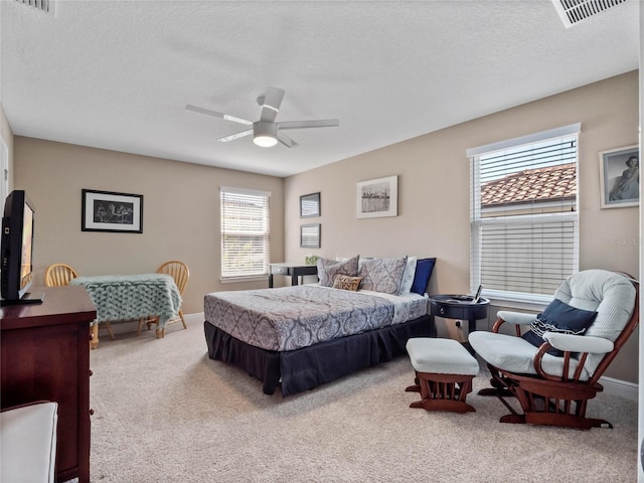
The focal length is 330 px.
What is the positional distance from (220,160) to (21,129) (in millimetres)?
2288

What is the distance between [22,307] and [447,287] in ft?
11.9

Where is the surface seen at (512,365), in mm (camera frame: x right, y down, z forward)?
(1274, 830, 2234)

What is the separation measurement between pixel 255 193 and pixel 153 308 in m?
2.68

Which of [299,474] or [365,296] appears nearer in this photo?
[299,474]

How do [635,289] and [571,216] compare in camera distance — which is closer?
[635,289]

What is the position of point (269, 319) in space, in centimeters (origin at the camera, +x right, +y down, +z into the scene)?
(-42, 62, 265)

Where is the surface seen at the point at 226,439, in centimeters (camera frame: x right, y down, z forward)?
(-59, 122, 206)

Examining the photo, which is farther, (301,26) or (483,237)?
(483,237)

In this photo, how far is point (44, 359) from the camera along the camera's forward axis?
1.31 m

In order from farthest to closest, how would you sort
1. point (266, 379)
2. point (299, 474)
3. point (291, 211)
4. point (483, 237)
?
point (291, 211) → point (483, 237) → point (266, 379) → point (299, 474)

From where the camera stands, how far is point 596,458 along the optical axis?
186cm

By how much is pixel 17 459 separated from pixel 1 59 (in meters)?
2.74

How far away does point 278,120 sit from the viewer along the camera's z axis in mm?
3539

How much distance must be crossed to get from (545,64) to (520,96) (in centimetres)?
54

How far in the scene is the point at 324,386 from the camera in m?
2.82

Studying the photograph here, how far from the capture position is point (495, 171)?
136 inches

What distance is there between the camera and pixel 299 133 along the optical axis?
12.9 feet

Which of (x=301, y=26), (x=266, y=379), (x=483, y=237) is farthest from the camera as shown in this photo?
(x=483, y=237)

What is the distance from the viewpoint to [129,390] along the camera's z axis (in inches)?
108

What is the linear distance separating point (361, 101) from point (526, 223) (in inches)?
77.3

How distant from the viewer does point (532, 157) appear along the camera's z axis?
318 centimetres

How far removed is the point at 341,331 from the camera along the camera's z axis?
2971 millimetres
